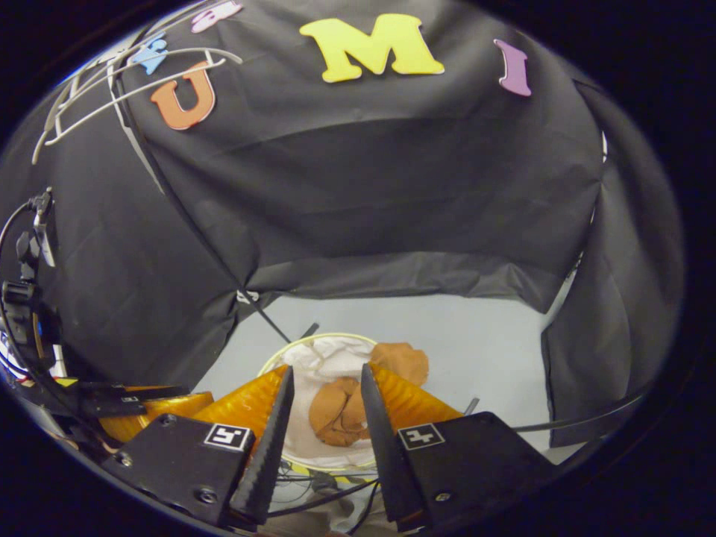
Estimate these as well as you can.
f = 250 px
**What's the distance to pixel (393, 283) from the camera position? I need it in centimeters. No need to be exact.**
114 cm

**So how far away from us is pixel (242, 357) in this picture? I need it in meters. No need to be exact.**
1.01 m

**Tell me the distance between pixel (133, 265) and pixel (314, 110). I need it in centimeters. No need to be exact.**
88 cm

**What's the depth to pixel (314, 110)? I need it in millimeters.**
530 mm

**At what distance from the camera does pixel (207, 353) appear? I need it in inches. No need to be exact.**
42 in

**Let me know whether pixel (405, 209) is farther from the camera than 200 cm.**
no

